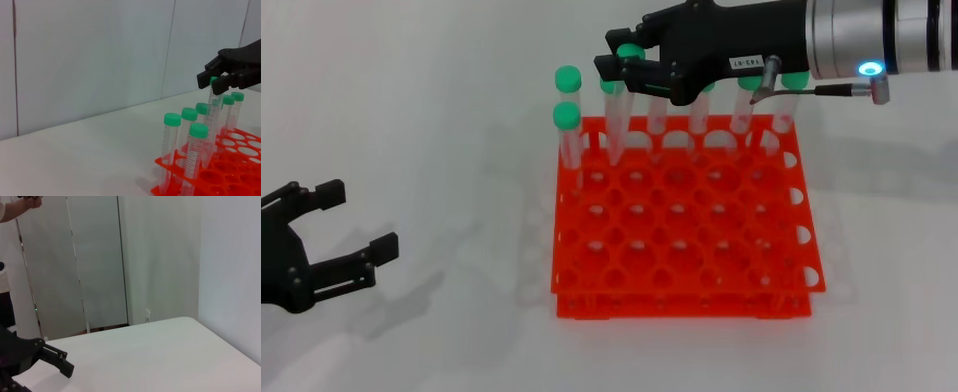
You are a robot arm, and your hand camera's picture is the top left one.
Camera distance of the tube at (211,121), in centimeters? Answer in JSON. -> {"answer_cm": 40.2}
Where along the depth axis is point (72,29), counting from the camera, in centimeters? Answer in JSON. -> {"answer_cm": 51.2}
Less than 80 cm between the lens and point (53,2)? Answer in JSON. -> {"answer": true}
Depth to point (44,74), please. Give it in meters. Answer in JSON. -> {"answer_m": 0.506}
